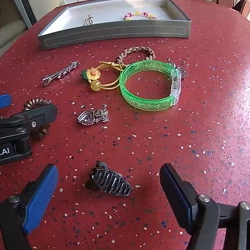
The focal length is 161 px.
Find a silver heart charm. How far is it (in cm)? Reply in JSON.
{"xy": [92, 117], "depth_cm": 16.8}
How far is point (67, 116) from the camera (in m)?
0.18
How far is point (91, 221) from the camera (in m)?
0.12
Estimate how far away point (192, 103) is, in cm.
16.2
